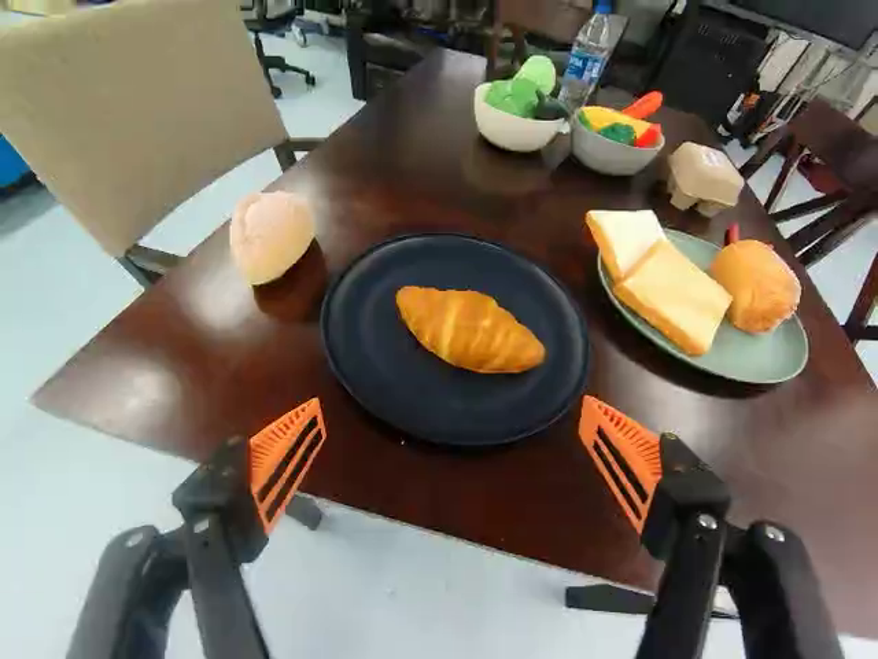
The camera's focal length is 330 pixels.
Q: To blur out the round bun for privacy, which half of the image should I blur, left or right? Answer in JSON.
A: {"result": "right"}
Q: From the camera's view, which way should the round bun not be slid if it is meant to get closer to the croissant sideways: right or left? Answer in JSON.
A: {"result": "right"}
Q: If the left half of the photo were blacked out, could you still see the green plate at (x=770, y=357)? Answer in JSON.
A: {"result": "yes"}
